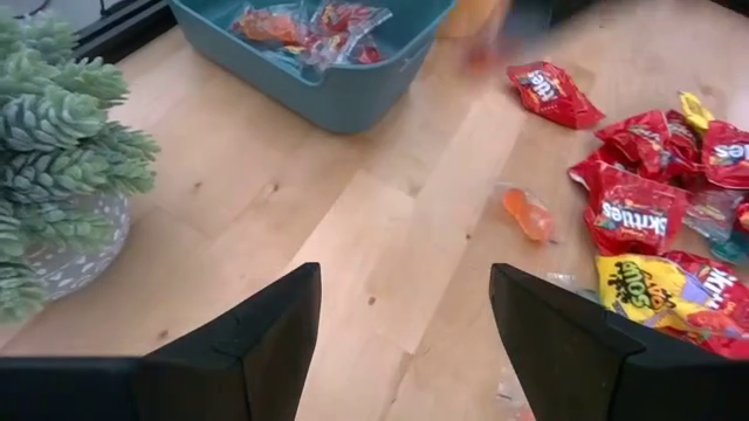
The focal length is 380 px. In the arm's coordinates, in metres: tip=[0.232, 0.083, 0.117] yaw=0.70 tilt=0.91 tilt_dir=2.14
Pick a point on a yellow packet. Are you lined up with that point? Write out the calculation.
Yellow packet: at (698, 115)
Spot straight below the gripper: (358, 362)
Offset right in the image ~ 0.290 m
Offset up in the image ~ 0.208 m
Image right, in the arm's axes = (cos(yaw), sin(yaw)) = (cos(0.70), sin(0.70)) = (0.765, 0.644)
Image up, in the arm's axes = (-sin(yaw), cos(yaw)) = (-0.644, 0.765)
Move = offset right * image right + offset up * image up = 0.290 * (0.765, 0.644) + 0.208 * (-0.644, 0.765) = (0.088, 0.346) m
New position = tip + move = (0.232, 0.083) + (0.088, 0.346) = (0.320, 0.429) m
Length of the move = sqrt(0.088**2 + 0.346**2) = 0.357 m
Lined up (within 0.02 m)? 0.357 >= 0.02, so no
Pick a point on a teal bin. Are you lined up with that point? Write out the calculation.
Teal bin: at (342, 98)
Spot straight below the gripper: (358, 362)
Offset right in the image ~ -0.022 m
Offset up in the image ~ 0.153 m
Image right, in the arm's axes = (cos(yaw), sin(yaw)) = (cos(0.70), sin(0.70)) = (0.765, 0.644)
Image up, in the arm's axes = (-sin(yaw), cos(yaw)) = (-0.644, 0.765)
Move = offset right * image right + offset up * image up = -0.022 * (0.765, 0.644) + 0.153 * (-0.644, 0.765) = (-0.115, 0.103) m
New position = tip + move = (0.232, 0.083) + (-0.115, 0.103) = (0.117, 0.186) m
Length of the move = sqrt((-0.115)**2 + 0.103**2) = 0.154 m
Lined up (within 0.02 m)? 0.154 >= 0.02, so no
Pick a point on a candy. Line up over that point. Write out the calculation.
Candy: at (552, 97)
Spot straight below the gripper: (358, 362)
Offset right in the image ~ 0.167 m
Offset up in the image ~ 0.226 m
Image right, in the arm's axes = (cos(yaw), sin(yaw)) = (cos(0.70), sin(0.70)) = (0.765, 0.644)
Image up, in the arm's axes = (-sin(yaw), cos(yaw)) = (-0.644, 0.765)
Move = offset right * image right + offset up * image up = 0.167 * (0.765, 0.644) + 0.226 * (-0.644, 0.765) = (-0.018, 0.280) m
New position = tip + move = (0.232, 0.083) + (-0.018, 0.280) = (0.214, 0.363) m
Length of the move = sqrt((-0.018)**2 + 0.280**2) = 0.281 m
Lined up to begin with (within 0.02 m)? 0.281 >= 0.02, so no
